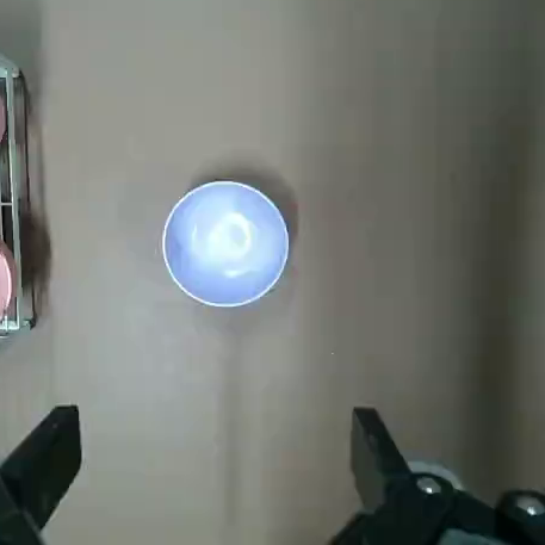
**What distance is the bowl @ [225, 234] from the camera at?
[A] 36.6 inches
[B] 63.5 inches
[C] 110.2 inches
[D] 21.1 inches**
D

**On the wrist camera, does the arm need to shift up or down to be pointed dead at the bowl @ [225, 234]?
[A] down
[B] up**
B

